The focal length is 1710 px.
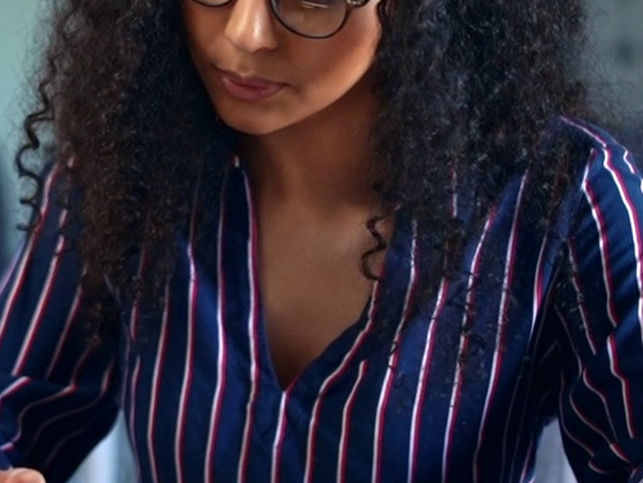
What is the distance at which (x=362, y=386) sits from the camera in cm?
134

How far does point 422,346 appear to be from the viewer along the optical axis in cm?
135

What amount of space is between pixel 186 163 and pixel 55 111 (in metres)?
0.14

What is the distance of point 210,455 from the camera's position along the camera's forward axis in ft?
4.47

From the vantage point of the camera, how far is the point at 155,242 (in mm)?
1408

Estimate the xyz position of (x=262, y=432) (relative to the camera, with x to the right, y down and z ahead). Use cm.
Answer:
(-5, 15, 135)

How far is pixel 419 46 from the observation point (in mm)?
1310

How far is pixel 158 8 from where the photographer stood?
1408 mm

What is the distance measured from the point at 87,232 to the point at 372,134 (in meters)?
0.25

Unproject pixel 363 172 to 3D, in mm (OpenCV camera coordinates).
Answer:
(34, -57, 1424)

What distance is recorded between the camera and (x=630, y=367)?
127cm

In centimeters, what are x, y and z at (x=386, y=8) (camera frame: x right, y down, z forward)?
(5, -18, 131)

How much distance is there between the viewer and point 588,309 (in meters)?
1.32

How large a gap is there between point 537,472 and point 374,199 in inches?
10.6

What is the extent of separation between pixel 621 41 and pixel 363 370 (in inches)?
112

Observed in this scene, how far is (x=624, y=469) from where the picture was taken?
1.28 meters

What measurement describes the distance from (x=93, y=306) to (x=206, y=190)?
137 millimetres

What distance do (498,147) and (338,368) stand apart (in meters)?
0.22
